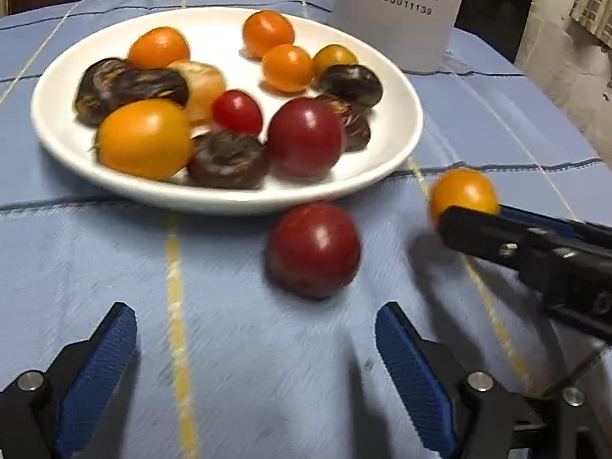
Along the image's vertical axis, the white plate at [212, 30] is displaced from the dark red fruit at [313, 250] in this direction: up.
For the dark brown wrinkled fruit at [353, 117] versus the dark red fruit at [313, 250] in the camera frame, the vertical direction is up.
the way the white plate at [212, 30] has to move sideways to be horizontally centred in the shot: right.
